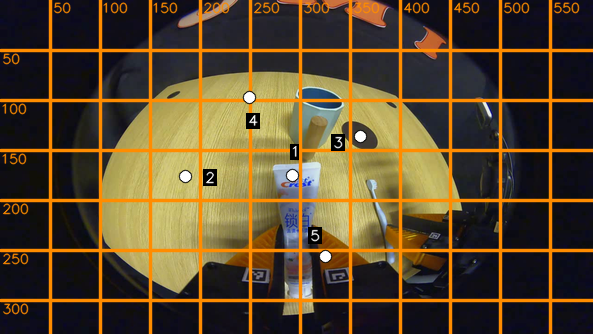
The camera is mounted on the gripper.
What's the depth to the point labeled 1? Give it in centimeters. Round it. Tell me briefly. Maybe 11 cm.
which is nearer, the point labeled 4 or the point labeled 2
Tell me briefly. The point labeled 2 is closer.
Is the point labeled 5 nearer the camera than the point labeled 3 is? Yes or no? yes
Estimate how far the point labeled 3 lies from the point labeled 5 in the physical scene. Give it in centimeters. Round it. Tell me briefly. Roughly 27 cm.
